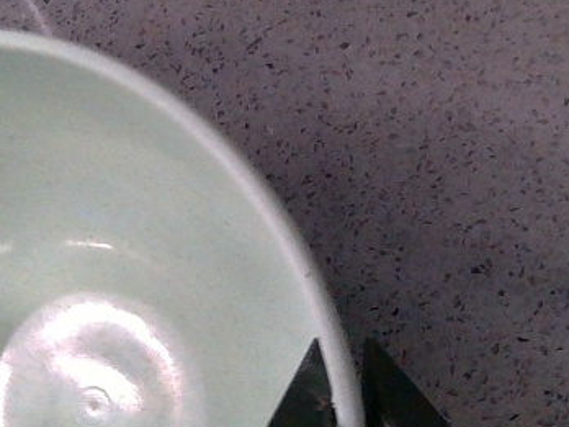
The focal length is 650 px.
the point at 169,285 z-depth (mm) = 145
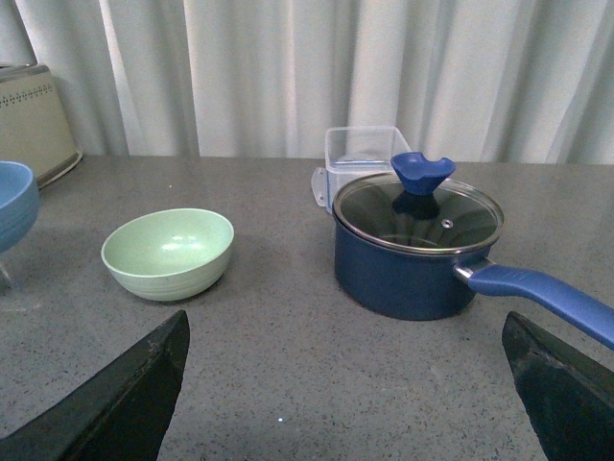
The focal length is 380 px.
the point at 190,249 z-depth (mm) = 457
